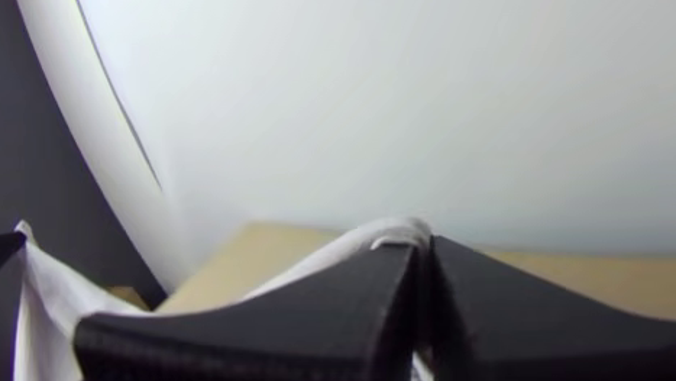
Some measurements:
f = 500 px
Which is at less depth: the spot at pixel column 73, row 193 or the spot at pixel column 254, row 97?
The spot at pixel column 254, row 97
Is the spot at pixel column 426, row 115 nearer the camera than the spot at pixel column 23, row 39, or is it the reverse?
The spot at pixel column 426, row 115
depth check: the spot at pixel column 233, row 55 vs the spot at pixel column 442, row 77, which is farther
The spot at pixel column 233, row 55
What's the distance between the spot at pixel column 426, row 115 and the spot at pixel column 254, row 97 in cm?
About 33.6 cm
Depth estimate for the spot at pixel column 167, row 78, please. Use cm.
About 100.4 cm
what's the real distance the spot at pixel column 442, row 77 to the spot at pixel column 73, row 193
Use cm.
About 158.0 cm
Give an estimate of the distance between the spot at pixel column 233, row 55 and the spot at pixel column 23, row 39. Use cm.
About 122.4 cm
